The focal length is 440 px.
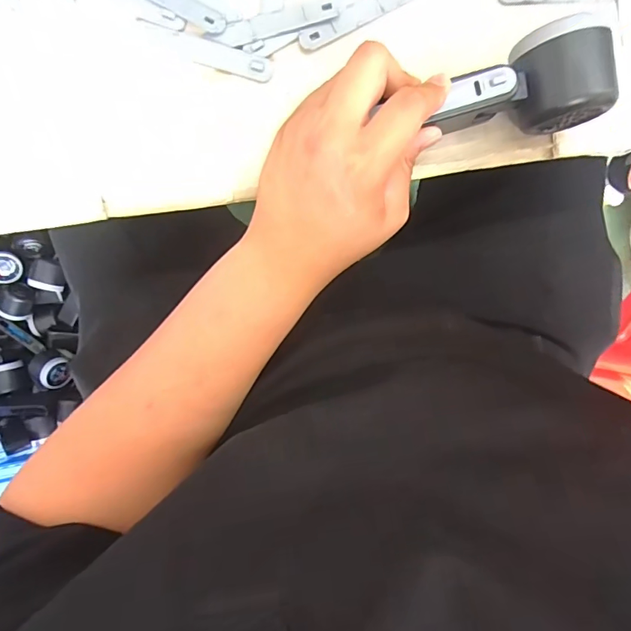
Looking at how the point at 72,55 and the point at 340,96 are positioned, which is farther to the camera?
the point at 72,55

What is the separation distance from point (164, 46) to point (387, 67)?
15.5 cm

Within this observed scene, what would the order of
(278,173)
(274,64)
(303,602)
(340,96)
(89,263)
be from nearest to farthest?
(303,602) → (340,96) → (278,173) → (274,64) → (89,263)

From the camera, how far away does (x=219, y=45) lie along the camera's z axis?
0.295 m

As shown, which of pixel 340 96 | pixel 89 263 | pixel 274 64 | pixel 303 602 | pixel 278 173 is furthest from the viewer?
pixel 89 263

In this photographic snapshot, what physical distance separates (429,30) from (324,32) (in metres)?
0.074

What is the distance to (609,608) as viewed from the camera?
157mm

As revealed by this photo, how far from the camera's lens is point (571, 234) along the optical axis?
0.464 metres

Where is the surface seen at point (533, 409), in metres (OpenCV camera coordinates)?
(0.143, 0.062, 0.291)

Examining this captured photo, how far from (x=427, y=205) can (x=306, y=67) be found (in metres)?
0.211

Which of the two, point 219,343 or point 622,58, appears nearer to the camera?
point 219,343

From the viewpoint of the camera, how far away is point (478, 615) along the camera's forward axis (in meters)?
0.155

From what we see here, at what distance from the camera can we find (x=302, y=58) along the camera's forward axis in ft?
0.984

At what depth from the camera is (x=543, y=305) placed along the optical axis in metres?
0.462

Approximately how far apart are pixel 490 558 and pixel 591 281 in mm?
375

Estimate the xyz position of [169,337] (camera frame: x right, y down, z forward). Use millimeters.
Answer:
(-96, 14, 291)

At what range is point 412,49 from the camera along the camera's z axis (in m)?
0.307

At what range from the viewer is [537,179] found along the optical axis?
459 mm

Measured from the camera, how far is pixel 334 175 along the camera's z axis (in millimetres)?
237

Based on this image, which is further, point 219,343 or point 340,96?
point 219,343

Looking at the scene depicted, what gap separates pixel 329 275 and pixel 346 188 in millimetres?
61

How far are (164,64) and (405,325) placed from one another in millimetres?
250

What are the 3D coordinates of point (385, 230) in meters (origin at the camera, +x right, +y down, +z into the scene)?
(0.043, -0.053, 0.276)
